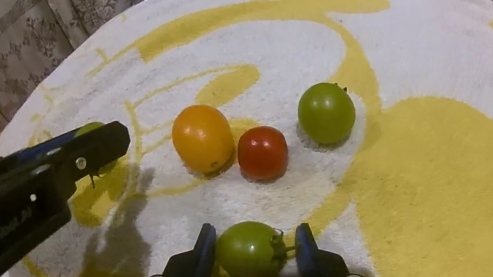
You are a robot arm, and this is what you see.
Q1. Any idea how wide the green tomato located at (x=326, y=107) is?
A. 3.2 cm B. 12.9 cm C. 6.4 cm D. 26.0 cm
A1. A. 3.2 cm

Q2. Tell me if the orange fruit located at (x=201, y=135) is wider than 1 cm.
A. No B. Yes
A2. B. Yes

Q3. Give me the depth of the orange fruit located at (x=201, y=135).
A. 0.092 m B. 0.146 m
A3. B. 0.146 m

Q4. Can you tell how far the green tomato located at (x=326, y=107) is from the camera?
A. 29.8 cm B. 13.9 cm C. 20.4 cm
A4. B. 13.9 cm

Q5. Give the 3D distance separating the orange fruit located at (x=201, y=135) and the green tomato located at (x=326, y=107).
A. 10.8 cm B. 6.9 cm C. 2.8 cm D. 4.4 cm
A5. B. 6.9 cm

